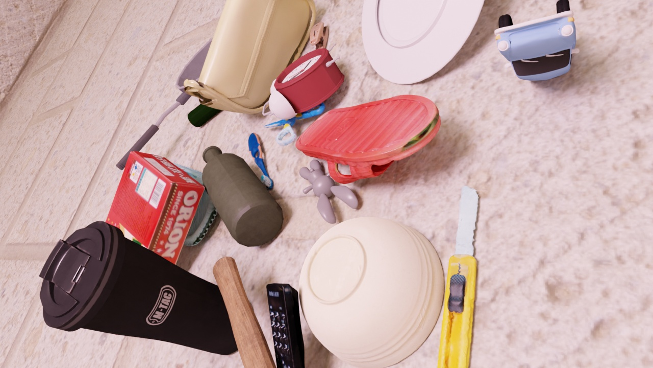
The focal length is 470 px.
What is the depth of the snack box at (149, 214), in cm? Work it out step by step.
Edges: (166, 158), (131, 241)
True span across the line of sight: about 12.9 cm
Span in pixels = sqrt((166 - 131)^2 + (241 - 158)^2) = 90 px
Distance = focal length * true span / span in pixels = 470 * 12.9 / 90 = 67.4 cm
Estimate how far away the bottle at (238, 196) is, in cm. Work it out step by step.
Edges: (205, 148), (271, 241)
True span across the line of sight: about 16.0 cm
Span in pixels = sqrt((271 - 205)^2 + (241 - 148)^2) = 114 px
Distance = focal length * true span / span in pixels = 470 * 16.0 / 114 = 66.0 cm
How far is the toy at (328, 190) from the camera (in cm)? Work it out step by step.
Edges: (315, 159), (353, 208)
True span across the line of sight: about 7.7 cm
Span in pixels = sqrt((353 - 315)^2 + (208 - 159)^2) = 62 px
Distance = focal length * true span / span in pixels = 470 * 7.7 / 62 = 58.4 cm
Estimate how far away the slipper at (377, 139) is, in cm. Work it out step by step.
Edges: (295, 146), (438, 110)
True span across the line of sight: about 17.1 cm
Span in pixels = sqrt((438 - 295)^2 + (146 - 110)^2) = 147 px
Distance = focal length * true span / span in pixels = 470 * 17.1 / 147 = 54.7 cm
